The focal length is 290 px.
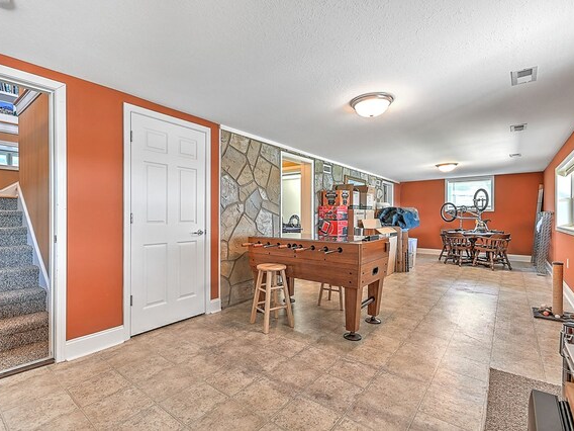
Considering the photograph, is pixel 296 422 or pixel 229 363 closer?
pixel 296 422

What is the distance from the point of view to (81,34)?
71.3 inches

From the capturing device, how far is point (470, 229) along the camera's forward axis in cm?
844

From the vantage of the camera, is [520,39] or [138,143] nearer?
[520,39]

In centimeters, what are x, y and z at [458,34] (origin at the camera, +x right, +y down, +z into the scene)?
(108, -114, 186)

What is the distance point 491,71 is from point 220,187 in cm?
288

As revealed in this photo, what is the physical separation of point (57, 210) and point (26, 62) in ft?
3.75

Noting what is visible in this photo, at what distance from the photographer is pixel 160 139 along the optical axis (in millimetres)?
2988

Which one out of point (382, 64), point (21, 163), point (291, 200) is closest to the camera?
point (382, 64)

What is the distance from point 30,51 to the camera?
199 cm

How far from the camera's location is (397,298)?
4125 mm

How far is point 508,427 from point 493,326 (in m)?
1.81

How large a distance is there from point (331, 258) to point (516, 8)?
2126 millimetres

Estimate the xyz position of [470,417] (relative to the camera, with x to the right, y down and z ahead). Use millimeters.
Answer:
(1068, 1178, 1725)

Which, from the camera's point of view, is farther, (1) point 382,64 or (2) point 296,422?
(1) point 382,64

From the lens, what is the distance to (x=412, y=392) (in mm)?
1962

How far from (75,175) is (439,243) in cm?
931

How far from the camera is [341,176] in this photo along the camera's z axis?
6437 mm

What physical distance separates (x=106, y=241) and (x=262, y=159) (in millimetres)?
2394

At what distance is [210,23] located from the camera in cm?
173

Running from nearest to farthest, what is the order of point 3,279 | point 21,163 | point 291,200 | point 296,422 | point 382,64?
point 296,422 → point 382,64 → point 3,279 → point 21,163 → point 291,200

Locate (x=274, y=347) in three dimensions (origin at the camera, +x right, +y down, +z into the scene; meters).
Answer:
(-0.12, 1.18, 2.58)

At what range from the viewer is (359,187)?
20.8ft
